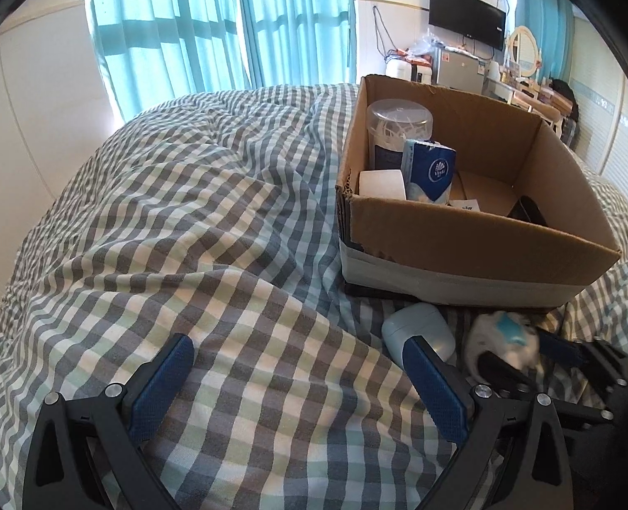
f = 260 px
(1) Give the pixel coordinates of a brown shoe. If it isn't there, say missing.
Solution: missing
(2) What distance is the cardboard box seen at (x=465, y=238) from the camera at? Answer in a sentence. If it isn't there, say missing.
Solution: The cardboard box seen at (x=465, y=238) sits about 11.0 centimeters away.
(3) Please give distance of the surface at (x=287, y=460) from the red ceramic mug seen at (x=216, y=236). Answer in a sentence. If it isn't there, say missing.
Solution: missing
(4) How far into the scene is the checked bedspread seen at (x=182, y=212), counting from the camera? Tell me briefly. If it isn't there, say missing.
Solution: Roughly 14.7 centimeters from the viewpoint.
